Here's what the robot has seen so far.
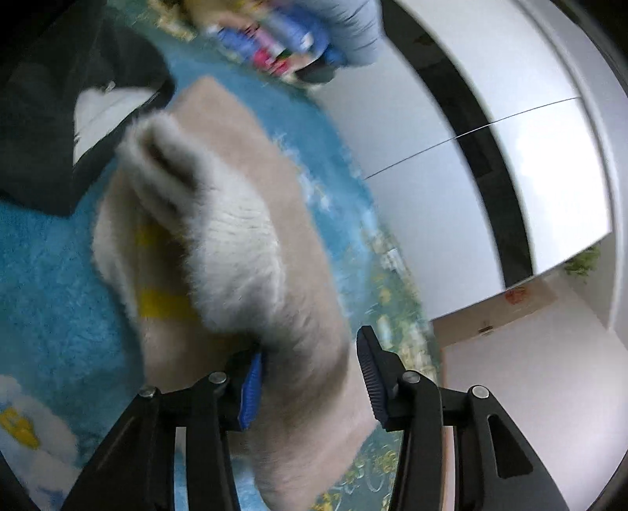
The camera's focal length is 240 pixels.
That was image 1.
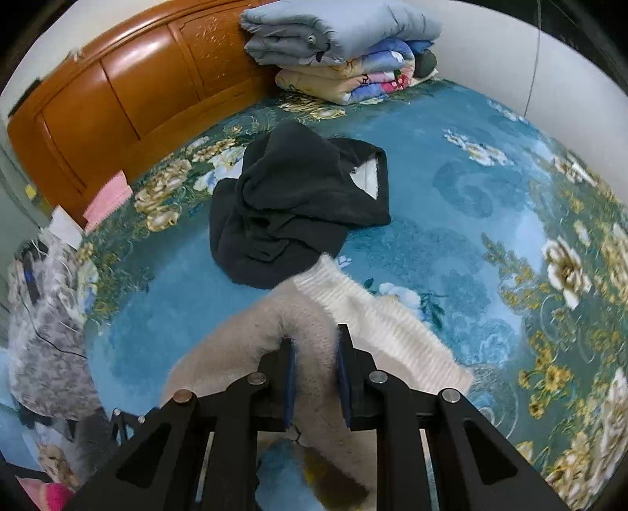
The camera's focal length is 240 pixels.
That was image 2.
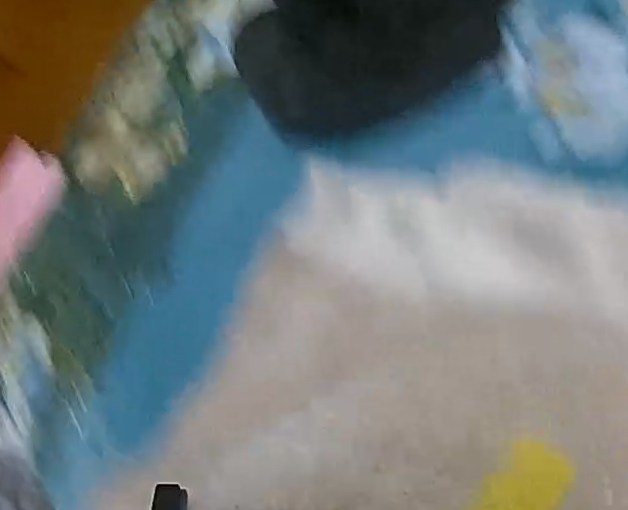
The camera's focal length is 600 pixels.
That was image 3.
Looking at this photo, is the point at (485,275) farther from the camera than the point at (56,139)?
No
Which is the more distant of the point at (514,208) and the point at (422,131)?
The point at (422,131)
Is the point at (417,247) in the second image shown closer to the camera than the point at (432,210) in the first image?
Yes
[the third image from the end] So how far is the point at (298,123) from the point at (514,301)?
305.8 cm
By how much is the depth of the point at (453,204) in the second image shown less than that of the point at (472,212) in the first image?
73.9 cm
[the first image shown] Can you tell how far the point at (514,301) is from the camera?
215.9 cm
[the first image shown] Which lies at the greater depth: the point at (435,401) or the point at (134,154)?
The point at (134,154)
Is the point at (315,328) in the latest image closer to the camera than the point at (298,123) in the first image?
Yes
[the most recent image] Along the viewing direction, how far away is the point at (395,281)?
34.1 cm
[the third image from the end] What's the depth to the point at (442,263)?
131.9 cm
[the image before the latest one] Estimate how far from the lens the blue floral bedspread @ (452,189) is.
42.1 cm
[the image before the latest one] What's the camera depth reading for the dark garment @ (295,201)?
34.1 cm
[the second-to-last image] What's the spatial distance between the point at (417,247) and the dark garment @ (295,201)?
20.7 cm
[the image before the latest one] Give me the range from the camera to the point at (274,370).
8.4 cm
